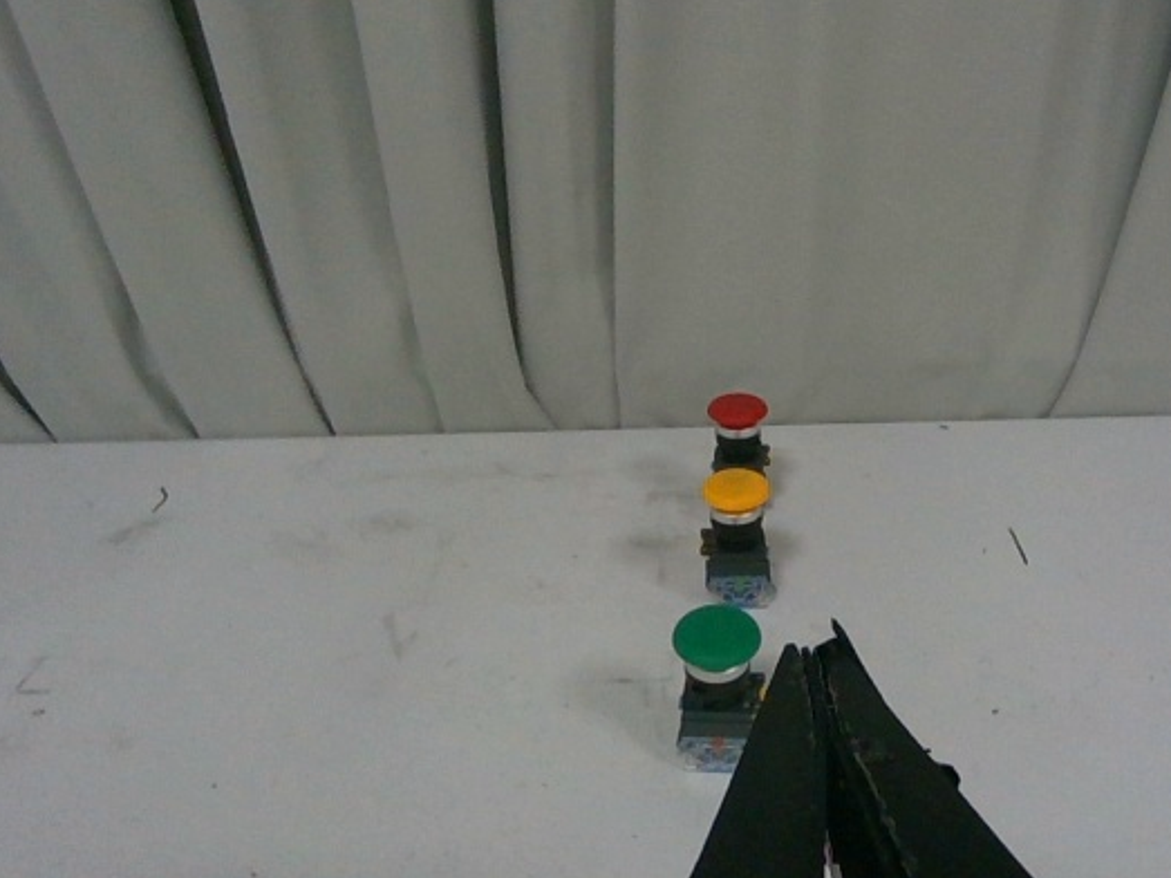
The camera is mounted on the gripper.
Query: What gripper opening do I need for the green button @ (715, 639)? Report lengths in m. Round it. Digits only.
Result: 0.04
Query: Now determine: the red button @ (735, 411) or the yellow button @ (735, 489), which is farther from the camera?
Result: red button
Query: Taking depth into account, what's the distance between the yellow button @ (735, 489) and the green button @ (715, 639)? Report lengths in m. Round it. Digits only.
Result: 0.11
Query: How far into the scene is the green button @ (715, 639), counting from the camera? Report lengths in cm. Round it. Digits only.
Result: 38
